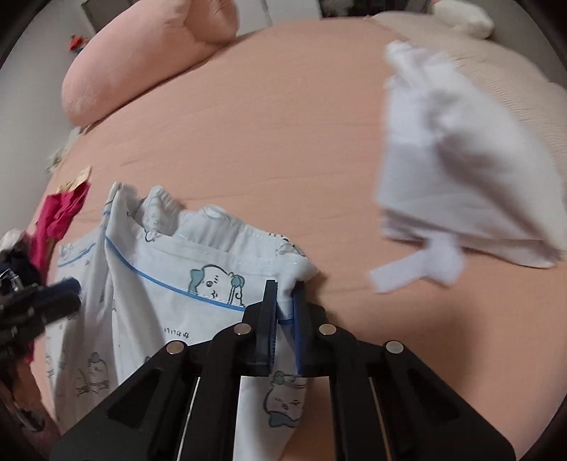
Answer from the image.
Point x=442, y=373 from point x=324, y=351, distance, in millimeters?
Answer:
107 millimeters
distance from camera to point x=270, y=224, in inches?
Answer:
7.0 inches
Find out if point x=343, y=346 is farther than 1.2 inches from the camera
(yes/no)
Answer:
Yes
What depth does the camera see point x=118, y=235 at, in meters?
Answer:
0.163 meters
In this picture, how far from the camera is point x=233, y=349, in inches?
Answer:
2.6 inches
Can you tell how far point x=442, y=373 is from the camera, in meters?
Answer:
0.092 meters
